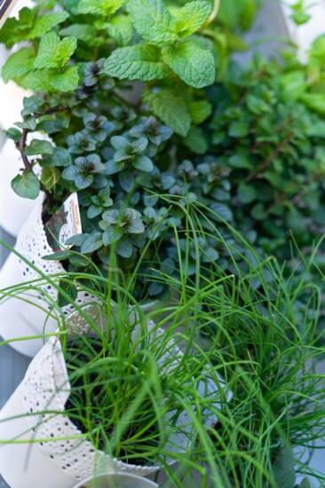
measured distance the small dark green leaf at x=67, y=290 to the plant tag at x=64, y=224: 7.4 centimeters
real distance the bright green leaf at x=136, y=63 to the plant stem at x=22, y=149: 13.6 centimeters
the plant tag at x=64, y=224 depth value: 79.9 centimeters
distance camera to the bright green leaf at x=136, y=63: 83.1 centimeters
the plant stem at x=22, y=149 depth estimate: 80.0 centimeters
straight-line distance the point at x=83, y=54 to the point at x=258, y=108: 23.4 centimeters
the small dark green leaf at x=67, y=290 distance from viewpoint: 75.5 centimeters
